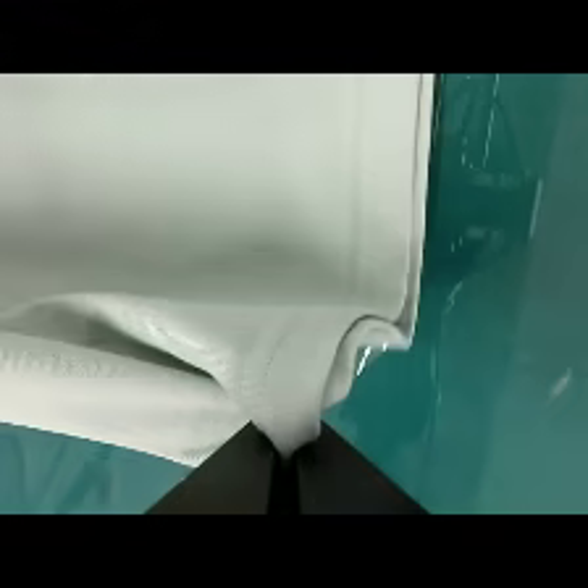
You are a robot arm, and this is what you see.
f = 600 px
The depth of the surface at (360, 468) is 12.1 centimetres.
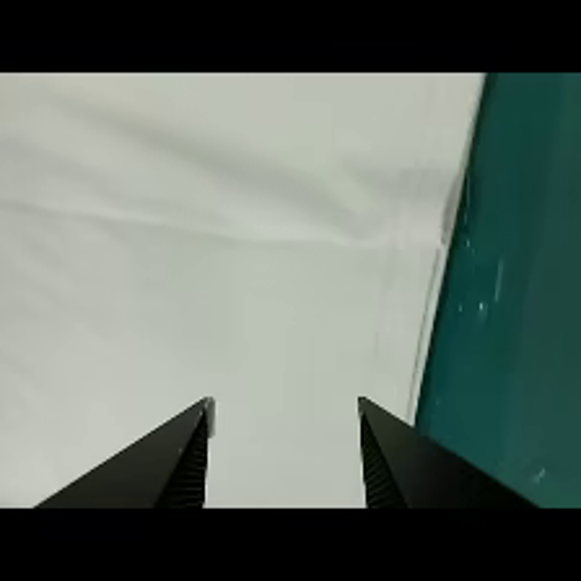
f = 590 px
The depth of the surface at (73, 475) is 37.6 centimetres.
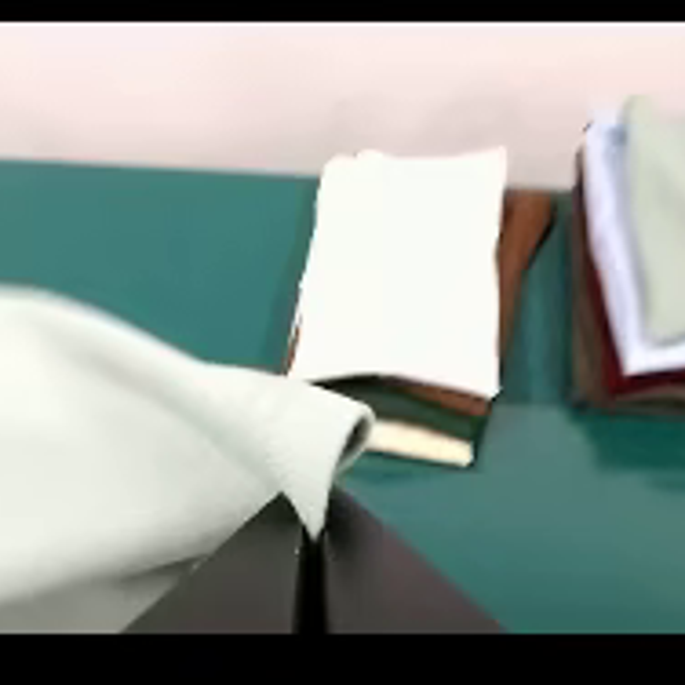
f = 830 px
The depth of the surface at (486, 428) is 73.5 centimetres.
